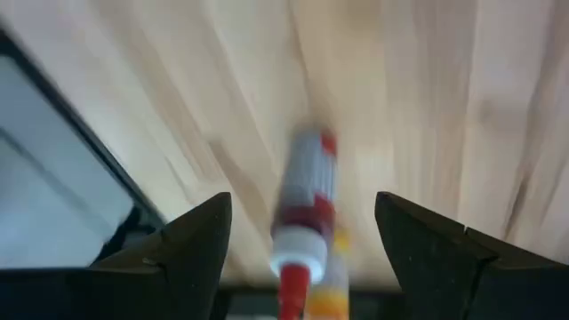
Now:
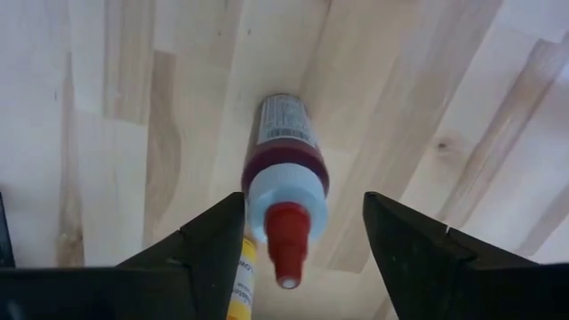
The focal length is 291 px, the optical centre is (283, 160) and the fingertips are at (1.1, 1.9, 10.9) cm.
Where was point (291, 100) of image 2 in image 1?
[308, 129]
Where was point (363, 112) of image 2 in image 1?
[380, 113]
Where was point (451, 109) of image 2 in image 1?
[475, 78]
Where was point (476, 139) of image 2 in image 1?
[527, 91]
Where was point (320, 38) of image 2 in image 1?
[307, 73]
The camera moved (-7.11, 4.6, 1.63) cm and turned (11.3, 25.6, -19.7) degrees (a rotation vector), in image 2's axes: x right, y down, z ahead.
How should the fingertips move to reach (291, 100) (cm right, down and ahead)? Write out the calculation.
Same point in image 1: (308, 129)
Lens distortion: small
Corrected for the turn = (308, 129) rotated by (-11.3, -25.6, 19.7) degrees = (175, 174)
Shift in x = 175 − 291 = -116 px
Pixels from centre = 175 − 283 = -108 px
Depth = (focal length × move right − pixels from centre × move ahead) / shift = (291 × (-7.11) − (-108) × 1.63) / (-116) = (-2069.01 − (-176.04)) / (-116) = -1892.97 / (-116) = 16.3 cm
Right of the camera = (x − centre x) × depth / focal length = (291 − 283) × 16.3 / 291 = 0.4 cm
Down from the camera = (y − centre y) × depth / focal length = (100 − 160) × 16.3 / 291 = -3.4 cm
Offset = (right, down, depth) − fingertips = (0.4, -3.4, 16.3) − (1.1, 1.9, 10.9) = (-0.7, -5.3, 5.4) cm
Between the fingers? no
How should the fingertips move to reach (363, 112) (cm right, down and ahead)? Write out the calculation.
Same point in image 1: (380, 113)
Lens distortion: small
Corrected for the turn = (380, 113) rotated by (-11.3, -25.6, 19.7) degrees = (248, 183)
Shift in x = 248 − 363 = -115 px
Pixels from centre = 248 − 283 = -35 px
Depth = (focal length × move right − pixels from centre × move ahead) / shift = (291 × (-7.11) − (-35) × 1.63) / (-115) = (-2069.01 − (-57.05)) / (-115) = -2011.96 / (-115) = 17.5 cm
Right of the camera = (x − centre x) × depth / focal length = (363 − 283) × 17.5 / 291 = 4.8 cm
Down from the camera = (y − centre y) × depth / focal length = (112 − 160) × 17.5 / 291 = -2.9 cm
Offset = (right, down, depth) − fingertips = (4.8, -2.9, 17.5) − (1.1, 1.9, 10.9) = (3.7, -4.8, 6.6) cm
Between the fingers? no
